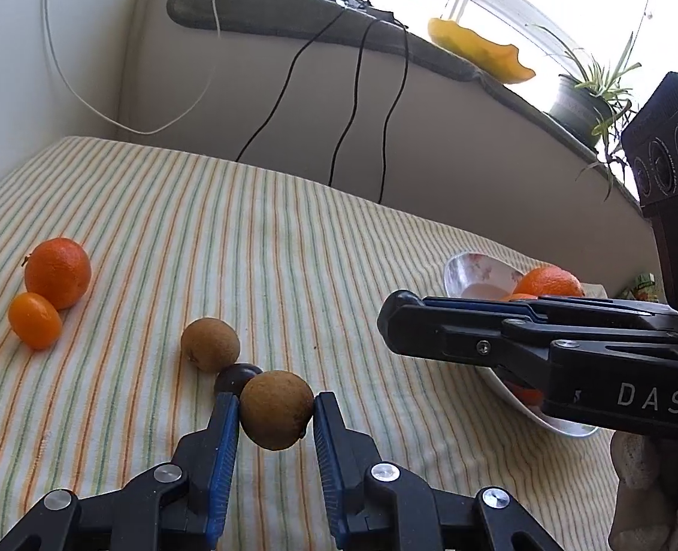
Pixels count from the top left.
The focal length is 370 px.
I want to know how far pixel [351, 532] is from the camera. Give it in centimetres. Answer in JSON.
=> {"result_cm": 6.2}
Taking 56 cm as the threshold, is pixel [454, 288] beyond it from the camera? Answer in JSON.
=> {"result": false}
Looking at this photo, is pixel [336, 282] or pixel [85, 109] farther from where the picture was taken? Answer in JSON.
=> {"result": "pixel [85, 109]"}
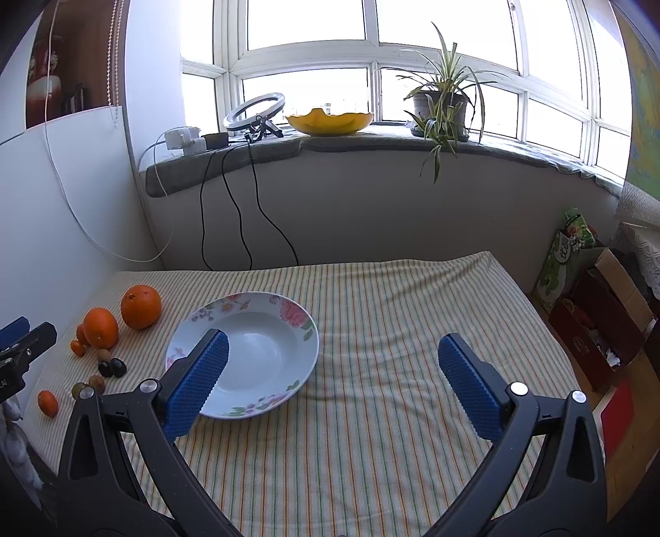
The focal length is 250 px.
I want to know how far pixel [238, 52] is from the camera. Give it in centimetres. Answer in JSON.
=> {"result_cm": 85.6}
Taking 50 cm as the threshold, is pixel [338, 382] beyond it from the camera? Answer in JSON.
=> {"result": false}
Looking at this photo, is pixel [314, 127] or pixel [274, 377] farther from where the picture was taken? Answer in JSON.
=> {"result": "pixel [314, 127]"}
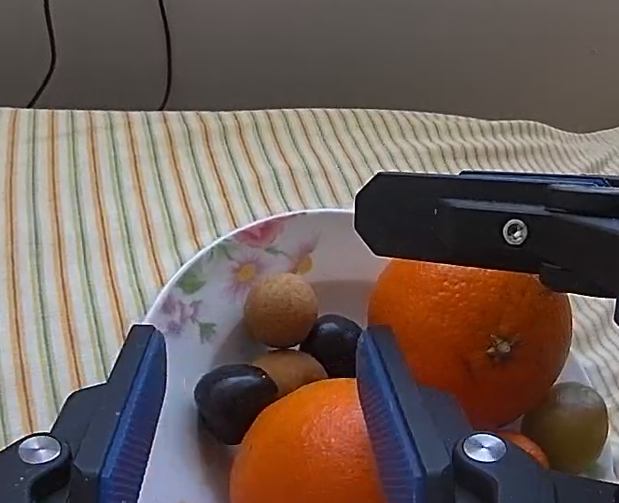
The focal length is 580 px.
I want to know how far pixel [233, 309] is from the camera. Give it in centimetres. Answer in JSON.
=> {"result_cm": 19.4}
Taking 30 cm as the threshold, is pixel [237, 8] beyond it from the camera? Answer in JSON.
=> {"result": true}
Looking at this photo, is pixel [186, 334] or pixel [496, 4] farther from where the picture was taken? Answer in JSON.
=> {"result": "pixel [496, 4]"}
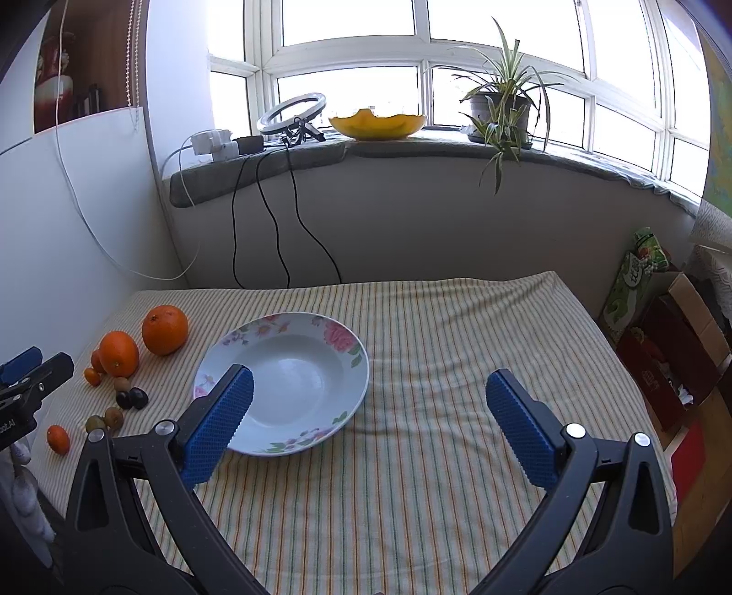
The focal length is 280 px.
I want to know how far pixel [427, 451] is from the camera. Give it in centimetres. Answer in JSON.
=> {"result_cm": 20.0}
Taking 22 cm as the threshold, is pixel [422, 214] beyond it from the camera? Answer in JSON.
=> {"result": true}
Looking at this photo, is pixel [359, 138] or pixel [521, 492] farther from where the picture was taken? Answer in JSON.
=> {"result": "pixel [359, 138]"}
